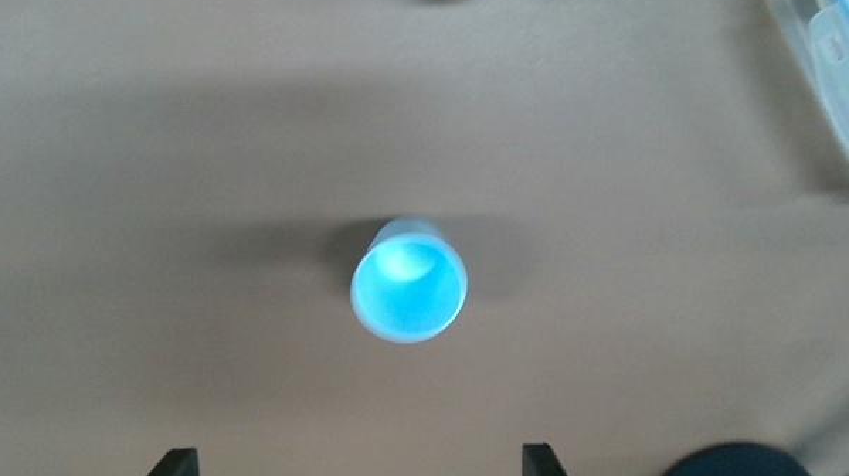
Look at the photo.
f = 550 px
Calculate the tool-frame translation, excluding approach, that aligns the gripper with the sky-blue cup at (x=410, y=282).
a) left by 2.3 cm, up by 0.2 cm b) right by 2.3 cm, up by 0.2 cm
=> b) right by 2.3 cm, up by 0.2 cm
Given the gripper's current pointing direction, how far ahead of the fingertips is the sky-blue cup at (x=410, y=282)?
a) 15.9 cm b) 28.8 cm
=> b) 28.8 cm
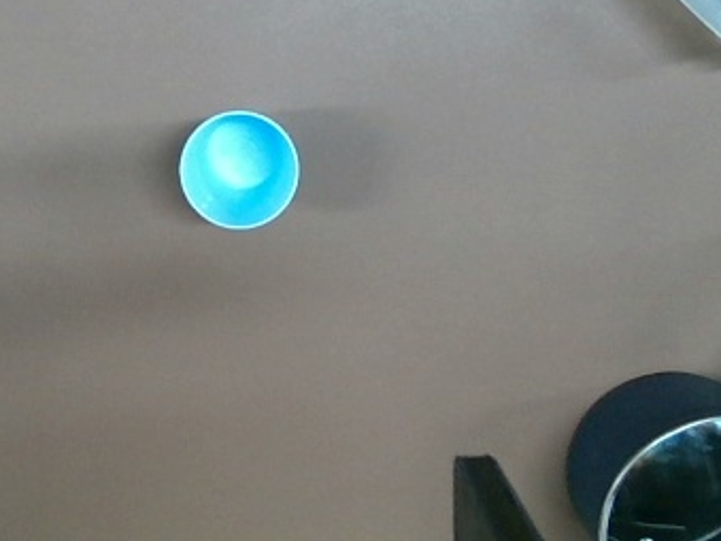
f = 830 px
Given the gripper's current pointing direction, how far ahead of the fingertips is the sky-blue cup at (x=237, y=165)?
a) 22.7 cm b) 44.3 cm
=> b) 44.3 cm
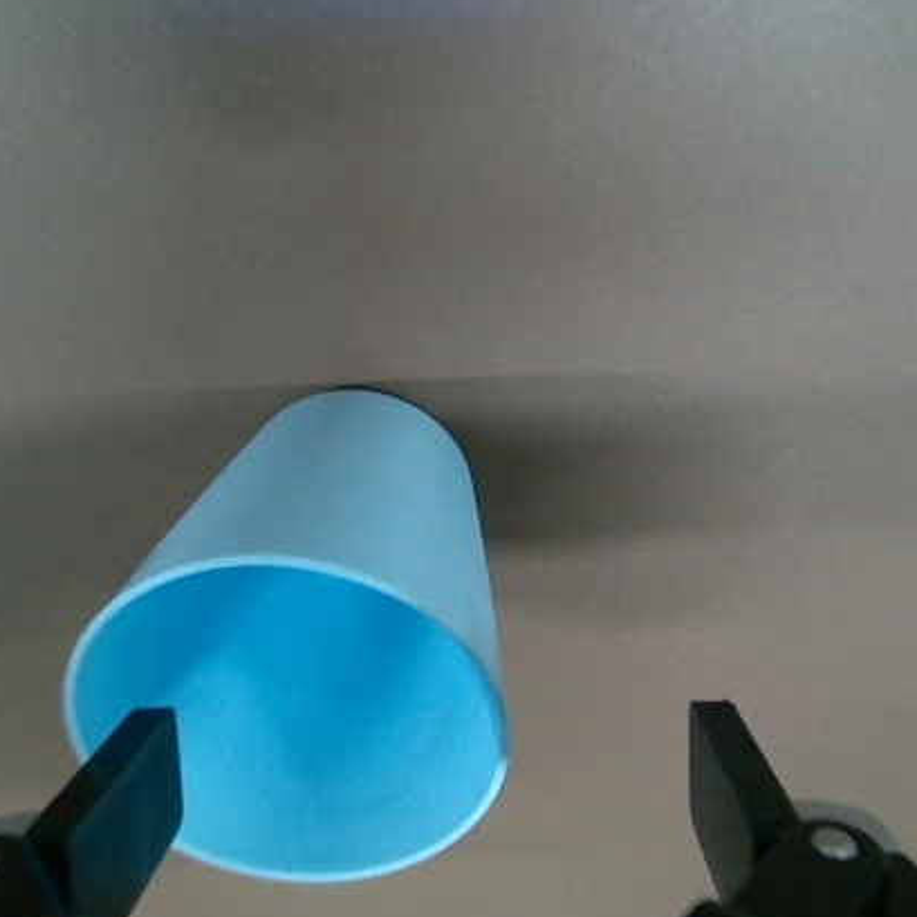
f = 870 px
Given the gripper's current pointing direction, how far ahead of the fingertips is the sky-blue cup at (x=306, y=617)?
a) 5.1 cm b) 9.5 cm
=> a) 5.1 cm
